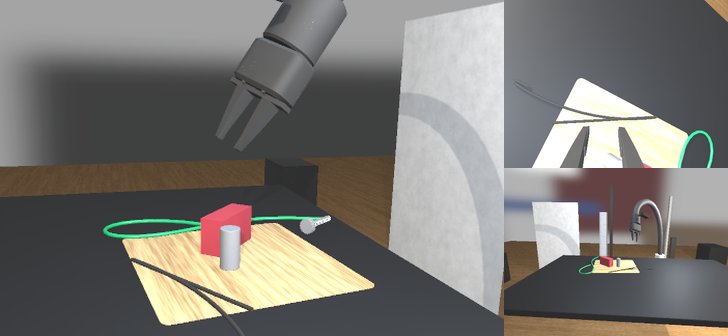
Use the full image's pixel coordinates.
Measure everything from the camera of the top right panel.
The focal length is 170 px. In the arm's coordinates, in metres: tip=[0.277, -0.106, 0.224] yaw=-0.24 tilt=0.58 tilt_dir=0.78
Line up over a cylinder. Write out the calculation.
Cylinder: at (613, 165)
Going straight down, the gripper lands at: (572, 119)
Offset right in the picture ≈ 0.069 m
Offset up in the picture ≈ -0.078 m
Picture right, in the arm's axes = (cos(yaw), sin(yaw)) = (cos(-0.24), sin(-0.24)) = (0.971, -0.238)
Picture up, in the arm's axes = (-sin(yaw), cos(yaw)) = (0.238, 0.971)
Move = offset right × picture right + offset up × picture up = 0.069 × (0.971, -0.238) + (-0.078) × (0.238, 0.971) = (0.048, -0.092) m
Target = tip + move = (0.277, -0.106) + (0.048, -0.092) = (0.325, -0.198) m
Length of the move = √(0.048² + (-0.092)²) = 0.104 m
Already lined up (within 0.02 m)? 0.104 ≥ 0.02, so no
